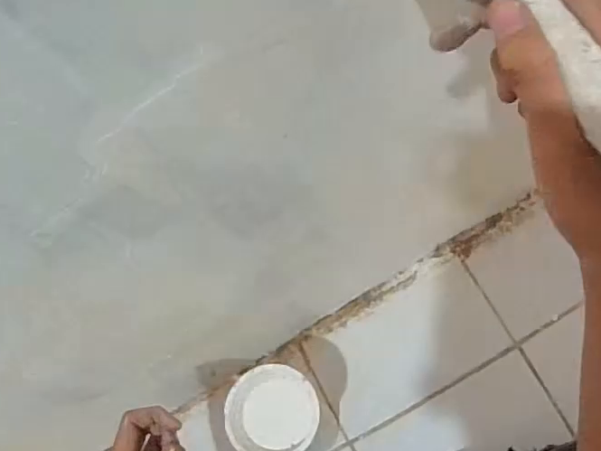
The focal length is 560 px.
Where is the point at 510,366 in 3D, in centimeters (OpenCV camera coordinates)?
(21.0, 14.2, 51.9)

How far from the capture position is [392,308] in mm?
595

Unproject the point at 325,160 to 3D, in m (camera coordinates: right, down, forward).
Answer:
(0.018, -0.048, 0.414)

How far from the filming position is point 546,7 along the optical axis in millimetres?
184

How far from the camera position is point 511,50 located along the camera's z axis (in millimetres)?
187

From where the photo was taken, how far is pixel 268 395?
0.486 meters

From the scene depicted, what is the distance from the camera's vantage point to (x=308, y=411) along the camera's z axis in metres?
0.470

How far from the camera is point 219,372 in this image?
0.604 meters

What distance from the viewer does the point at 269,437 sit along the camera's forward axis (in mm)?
482

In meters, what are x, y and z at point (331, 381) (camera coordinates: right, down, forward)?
(0.032, 0.168, 0.585)

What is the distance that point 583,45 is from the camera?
179mm

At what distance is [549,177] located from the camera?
0.672ft
